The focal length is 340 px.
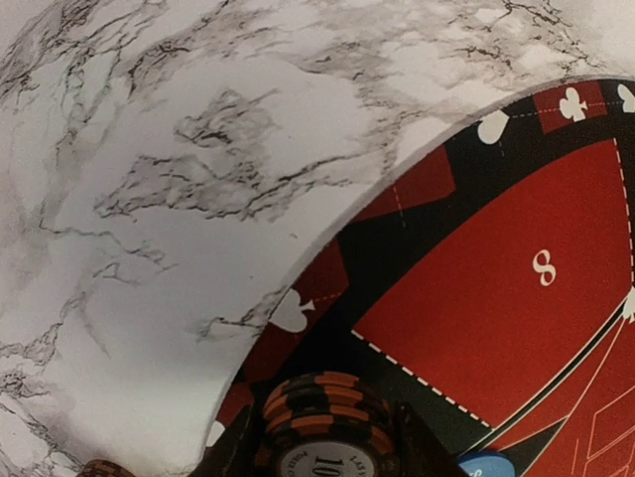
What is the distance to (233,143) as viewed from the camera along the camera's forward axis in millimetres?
101

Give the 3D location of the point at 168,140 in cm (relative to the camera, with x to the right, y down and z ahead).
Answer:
(-5.2, -3.5, 10.0)

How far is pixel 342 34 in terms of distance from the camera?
0.10 metres

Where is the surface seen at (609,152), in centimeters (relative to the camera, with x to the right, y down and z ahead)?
(11.9, -3.9, 10.1)

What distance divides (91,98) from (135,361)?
10.0cm

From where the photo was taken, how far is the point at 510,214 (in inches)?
4.03

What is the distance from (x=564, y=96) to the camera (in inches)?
3.87

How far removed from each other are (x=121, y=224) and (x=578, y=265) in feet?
0.56

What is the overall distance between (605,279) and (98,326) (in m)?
0.21

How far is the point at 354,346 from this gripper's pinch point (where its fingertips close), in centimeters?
2.6

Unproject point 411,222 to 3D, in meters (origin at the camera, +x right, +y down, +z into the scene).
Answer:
(0.027, -0.007, 0.102)

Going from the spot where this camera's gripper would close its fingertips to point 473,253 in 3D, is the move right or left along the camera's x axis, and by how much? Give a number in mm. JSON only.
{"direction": "right", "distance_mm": 49}

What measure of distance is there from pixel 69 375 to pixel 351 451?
0.12 meters

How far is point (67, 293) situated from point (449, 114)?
156mm

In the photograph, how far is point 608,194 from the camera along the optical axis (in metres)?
0.10

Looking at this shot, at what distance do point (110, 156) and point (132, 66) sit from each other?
0.113 feet

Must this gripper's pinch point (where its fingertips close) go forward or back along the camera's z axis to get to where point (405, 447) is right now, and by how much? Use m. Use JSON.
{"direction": "back", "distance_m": 0.019}

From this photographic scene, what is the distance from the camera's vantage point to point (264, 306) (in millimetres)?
106

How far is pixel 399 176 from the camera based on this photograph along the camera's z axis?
0.10 m

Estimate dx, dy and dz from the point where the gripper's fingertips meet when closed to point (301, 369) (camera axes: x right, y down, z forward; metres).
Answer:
(-0.009, -0.012, 0.013)

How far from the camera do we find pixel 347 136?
0.10 metres

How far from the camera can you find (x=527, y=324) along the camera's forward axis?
10.7 cm
